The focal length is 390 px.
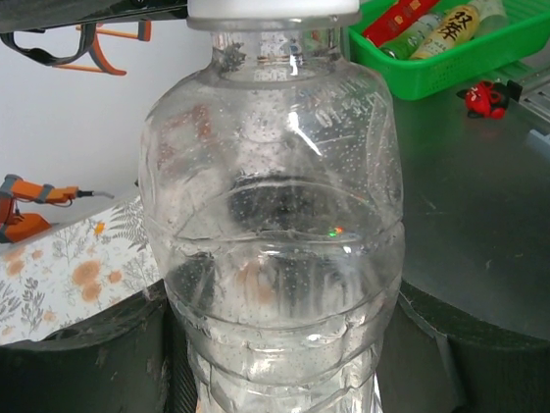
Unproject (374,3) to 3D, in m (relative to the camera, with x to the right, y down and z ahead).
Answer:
(0.196, -0.402, 0.759)

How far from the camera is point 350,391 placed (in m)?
0.086

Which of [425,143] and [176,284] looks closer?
[176,284]

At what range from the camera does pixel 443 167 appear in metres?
0.585

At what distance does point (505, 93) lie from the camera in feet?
2.032

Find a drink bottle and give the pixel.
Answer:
(454, 24)

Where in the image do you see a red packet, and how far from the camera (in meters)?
(405,9), 0.737 meters

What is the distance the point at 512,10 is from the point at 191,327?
0.923 meters

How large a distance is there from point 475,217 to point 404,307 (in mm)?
489

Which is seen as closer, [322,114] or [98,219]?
[322,114]

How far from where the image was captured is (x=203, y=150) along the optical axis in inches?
3.04

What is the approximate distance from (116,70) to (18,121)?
0.172 metres

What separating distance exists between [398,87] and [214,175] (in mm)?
680

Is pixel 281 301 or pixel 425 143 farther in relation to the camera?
pixel 425 143

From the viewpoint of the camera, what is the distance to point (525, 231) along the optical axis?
48.7cm

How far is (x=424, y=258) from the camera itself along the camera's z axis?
494 millimetres

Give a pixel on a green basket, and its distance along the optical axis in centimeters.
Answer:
(483, 62), 67.3 centimeters

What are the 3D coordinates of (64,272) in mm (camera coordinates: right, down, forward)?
(-335, 105, 612)

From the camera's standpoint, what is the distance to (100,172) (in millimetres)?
717

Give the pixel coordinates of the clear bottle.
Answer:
[277, 273]

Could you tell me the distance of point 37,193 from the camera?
699 millimetres
